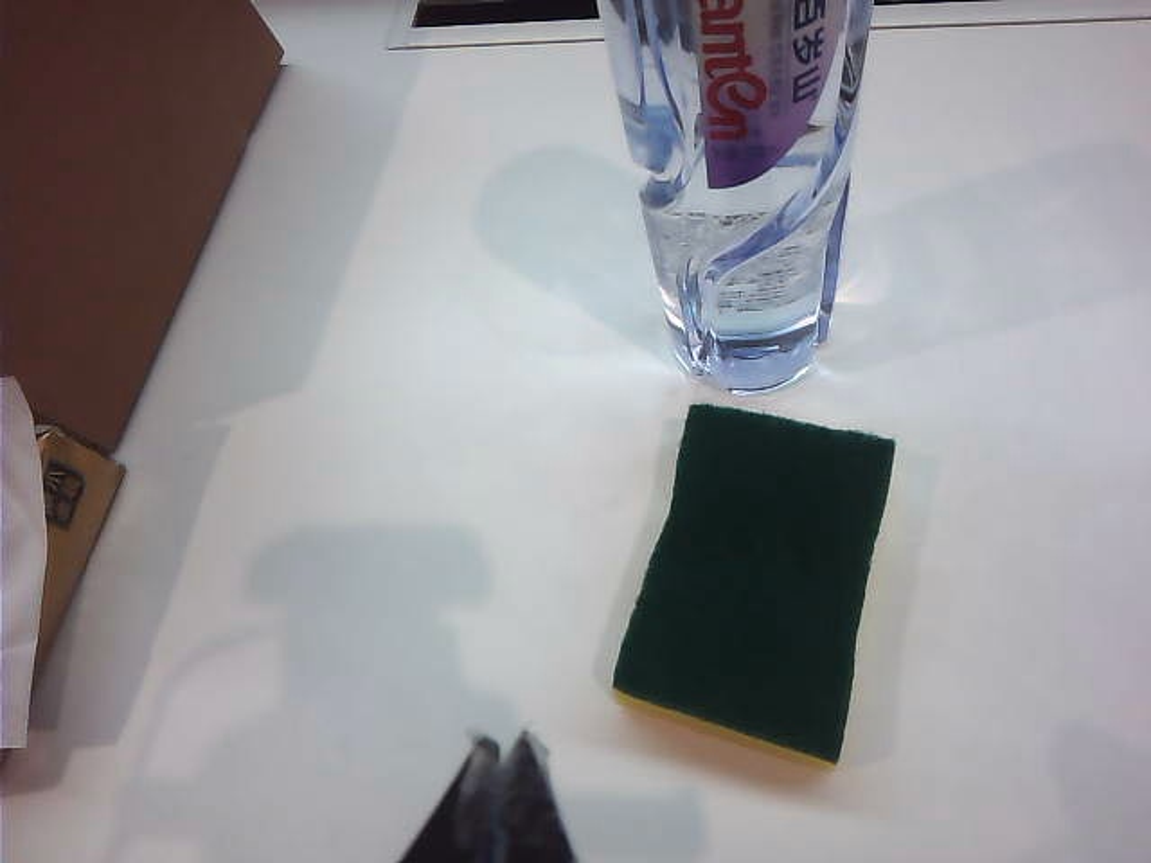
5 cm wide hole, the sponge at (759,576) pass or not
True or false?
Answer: false
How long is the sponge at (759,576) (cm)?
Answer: 9.9 cm
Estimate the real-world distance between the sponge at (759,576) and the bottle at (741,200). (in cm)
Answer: 11.6 cm
